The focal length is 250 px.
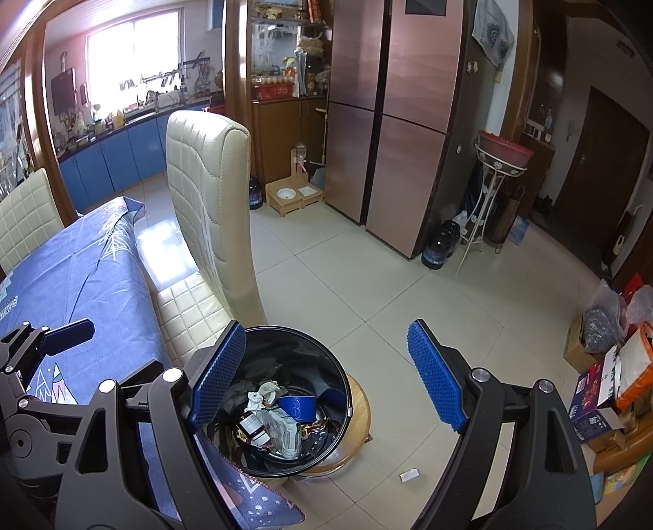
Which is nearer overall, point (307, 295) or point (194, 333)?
point (194, 333)

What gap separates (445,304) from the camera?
4.120 feet

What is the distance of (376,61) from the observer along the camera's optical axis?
98.0 cm

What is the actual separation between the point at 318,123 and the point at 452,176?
111.3 centimetres

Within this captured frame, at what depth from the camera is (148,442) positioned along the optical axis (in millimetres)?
159

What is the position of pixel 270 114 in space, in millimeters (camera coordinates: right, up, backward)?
(-372, 1002, -1476)

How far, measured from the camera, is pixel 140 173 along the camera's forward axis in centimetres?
229.8

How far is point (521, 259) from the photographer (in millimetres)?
1591

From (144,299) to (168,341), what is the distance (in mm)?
309

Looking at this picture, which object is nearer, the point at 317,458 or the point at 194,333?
the point at 317,458

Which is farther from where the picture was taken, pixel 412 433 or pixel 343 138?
pixel 343 138

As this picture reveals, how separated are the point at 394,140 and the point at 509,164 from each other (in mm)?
624

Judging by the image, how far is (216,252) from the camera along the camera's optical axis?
344 millimetres

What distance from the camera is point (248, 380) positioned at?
445 mm

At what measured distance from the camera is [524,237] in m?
1.828

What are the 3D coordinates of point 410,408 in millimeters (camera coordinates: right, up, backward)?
(346, -594, -857)

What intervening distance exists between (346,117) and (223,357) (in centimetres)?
155.8

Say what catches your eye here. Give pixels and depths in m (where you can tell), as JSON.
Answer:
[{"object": "plant stand", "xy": [486, 212], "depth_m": 1.315}, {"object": "small white scrap", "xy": [409, 475]}, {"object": "fridge", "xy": [408, 122], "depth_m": 1.054}, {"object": "round wooden stool", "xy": [361, 408], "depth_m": 0.488}, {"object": "bin", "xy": [286, 338], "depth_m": 0.365}]
